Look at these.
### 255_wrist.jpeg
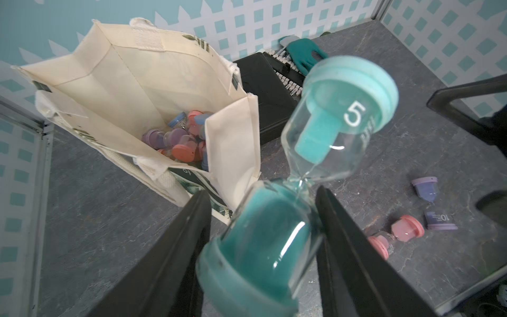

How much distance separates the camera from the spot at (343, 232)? About 6.6 cm.
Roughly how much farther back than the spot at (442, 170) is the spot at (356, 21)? About 20.0 cm.
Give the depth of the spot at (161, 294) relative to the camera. About 5.3 cm.
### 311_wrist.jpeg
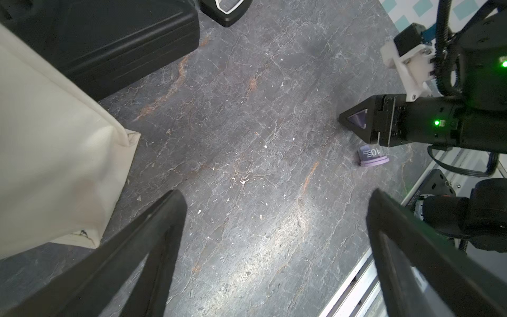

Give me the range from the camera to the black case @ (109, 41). About 21.5 cm.
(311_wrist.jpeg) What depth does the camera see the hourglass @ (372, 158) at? About 33.7 cm.
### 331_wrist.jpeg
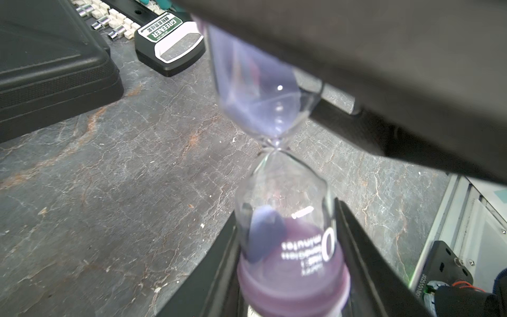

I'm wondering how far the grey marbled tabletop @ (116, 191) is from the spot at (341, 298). About 21.6 cm.
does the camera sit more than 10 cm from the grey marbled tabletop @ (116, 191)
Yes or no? Yes.
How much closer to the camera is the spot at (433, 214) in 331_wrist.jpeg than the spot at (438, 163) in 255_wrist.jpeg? 16.3 cm.
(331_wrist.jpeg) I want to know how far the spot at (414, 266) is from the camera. About 24.3 cm.
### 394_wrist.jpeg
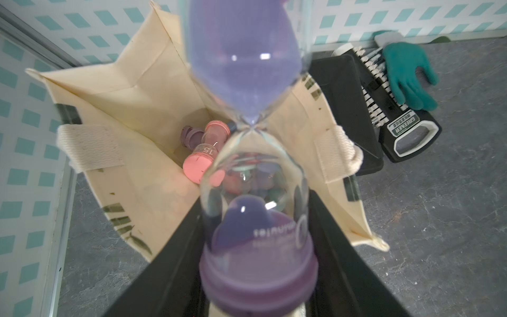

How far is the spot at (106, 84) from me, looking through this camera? About 16.6 cm.
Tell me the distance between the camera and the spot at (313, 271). About 6.7 cm.
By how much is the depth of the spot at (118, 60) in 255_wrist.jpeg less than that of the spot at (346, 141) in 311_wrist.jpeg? 6.1 cm.
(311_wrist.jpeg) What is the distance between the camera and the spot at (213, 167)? About 27.2 cm.
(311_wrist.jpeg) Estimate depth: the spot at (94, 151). About 17.2 cm.
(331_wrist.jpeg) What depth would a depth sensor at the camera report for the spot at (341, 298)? About 6.4 cm.
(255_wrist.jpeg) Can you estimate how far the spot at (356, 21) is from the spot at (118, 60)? About 76.2 cm.
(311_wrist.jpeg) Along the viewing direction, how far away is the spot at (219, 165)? About 27.4 cm.
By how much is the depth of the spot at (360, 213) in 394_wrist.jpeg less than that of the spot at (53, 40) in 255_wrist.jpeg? 25.2 cm.
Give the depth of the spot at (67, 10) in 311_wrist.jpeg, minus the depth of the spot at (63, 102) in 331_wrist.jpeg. 4.1 cm.
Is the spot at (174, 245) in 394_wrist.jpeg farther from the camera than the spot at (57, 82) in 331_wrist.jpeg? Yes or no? No.
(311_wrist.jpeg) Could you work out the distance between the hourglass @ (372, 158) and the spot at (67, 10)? About 49.8 cm.
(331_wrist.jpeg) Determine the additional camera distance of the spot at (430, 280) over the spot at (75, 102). About 5.2 cm.
